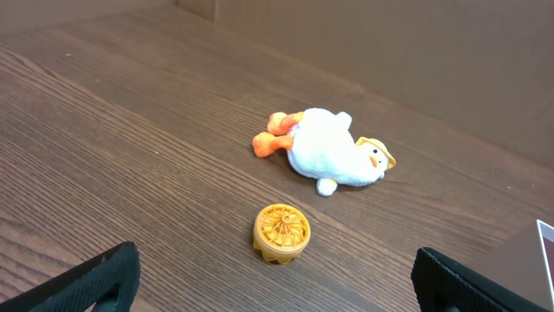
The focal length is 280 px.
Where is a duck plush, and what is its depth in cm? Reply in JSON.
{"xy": [331, 159], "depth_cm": 30.9}
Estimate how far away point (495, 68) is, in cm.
48.2
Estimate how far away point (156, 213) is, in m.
0.258
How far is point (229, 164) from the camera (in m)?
0.328
